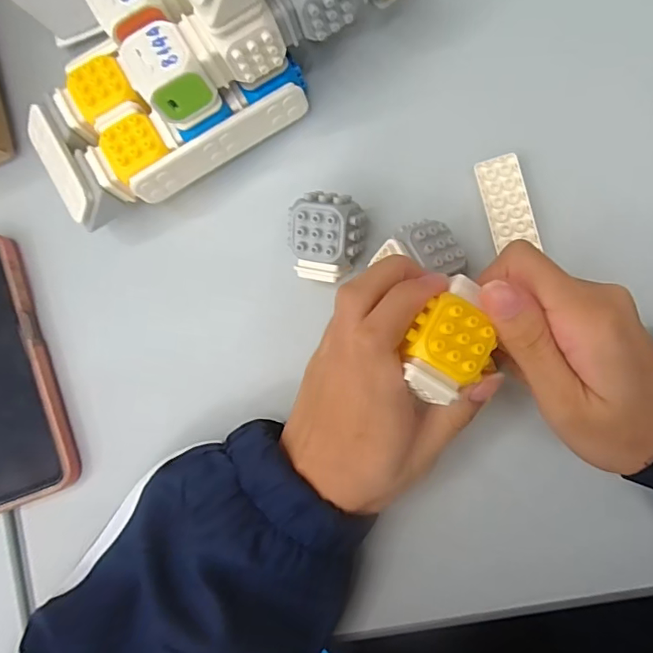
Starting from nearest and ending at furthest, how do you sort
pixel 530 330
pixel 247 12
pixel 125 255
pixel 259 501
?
pixel 530 330 → pixel 247 12 → pixel 259 501 → pixel 125 255

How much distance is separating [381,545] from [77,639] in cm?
16.1

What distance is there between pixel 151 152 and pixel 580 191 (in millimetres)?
231

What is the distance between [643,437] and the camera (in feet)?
0.620

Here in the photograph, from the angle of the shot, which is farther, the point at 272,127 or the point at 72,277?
the point at 72,277

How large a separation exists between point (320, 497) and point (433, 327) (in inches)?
4.06

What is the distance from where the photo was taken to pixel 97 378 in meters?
0.338

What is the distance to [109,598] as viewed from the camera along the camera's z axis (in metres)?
0.281

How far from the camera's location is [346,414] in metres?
0.215

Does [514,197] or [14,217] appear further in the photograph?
[14,217]

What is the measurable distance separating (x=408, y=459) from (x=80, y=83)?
0.263m

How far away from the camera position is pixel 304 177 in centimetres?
29.8

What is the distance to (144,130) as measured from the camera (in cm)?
28.3

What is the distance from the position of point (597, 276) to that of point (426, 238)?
0.095 m

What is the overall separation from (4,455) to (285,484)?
200 mm

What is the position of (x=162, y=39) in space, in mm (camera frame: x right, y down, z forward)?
(-73, -130, 239)

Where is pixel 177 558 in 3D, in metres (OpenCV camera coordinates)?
(-0.071, 0.114, 0.258)

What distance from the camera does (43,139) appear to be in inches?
11.69

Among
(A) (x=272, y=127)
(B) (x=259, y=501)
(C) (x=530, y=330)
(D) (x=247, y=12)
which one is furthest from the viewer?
(A) (x=272, y=127)

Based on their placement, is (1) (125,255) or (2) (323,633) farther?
(1) (125,255)

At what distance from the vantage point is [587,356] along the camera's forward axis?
0.183m

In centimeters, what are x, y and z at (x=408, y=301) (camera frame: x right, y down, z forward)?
(3.4, -1.0, 19.7)

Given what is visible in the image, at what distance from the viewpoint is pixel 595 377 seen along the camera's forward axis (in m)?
0.183
